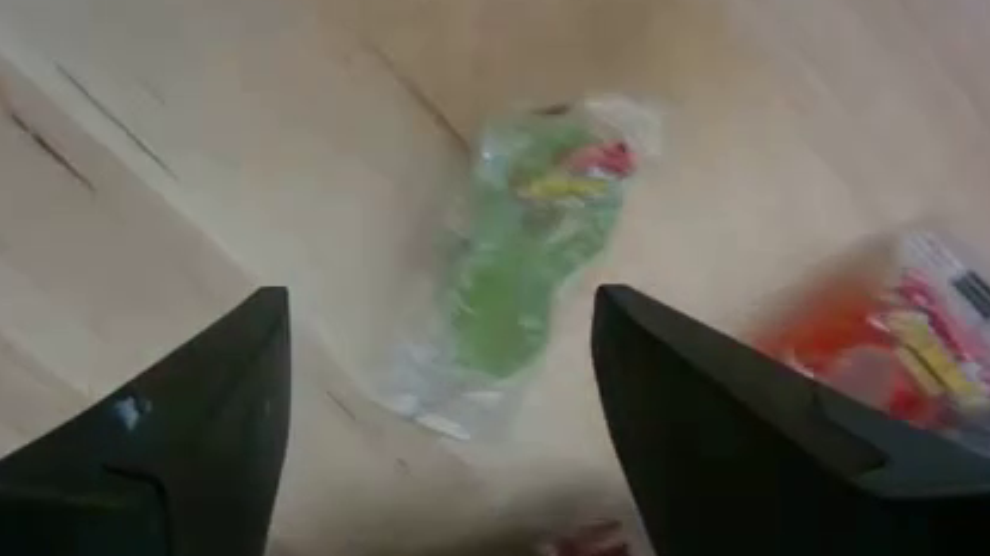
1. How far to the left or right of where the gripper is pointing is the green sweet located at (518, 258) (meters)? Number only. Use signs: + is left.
-0.011
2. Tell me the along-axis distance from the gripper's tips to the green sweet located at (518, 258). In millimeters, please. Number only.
26
